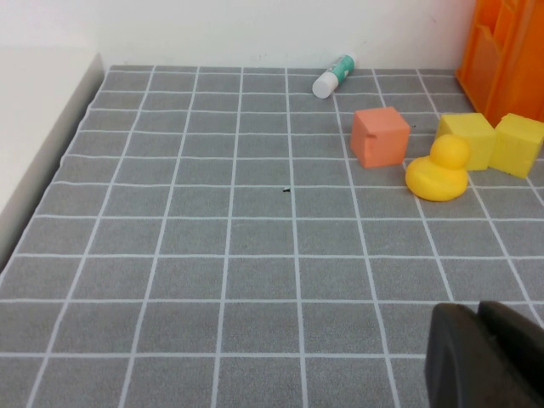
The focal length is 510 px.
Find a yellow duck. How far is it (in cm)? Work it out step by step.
Pixel: (437, 178)
Opposite edges: (435, 201), (439, 137)
Size in the image = √((439 - 435)² + (201 - 137)²) = 64 px
Actual size ≈ 5.4 cm
Distance from the camera = focal length × actual size / size in the image = 510 × 5.4 / 64 = 43.0 cm
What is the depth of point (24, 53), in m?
0.624
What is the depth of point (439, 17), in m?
0.576
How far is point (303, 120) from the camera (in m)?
0.531
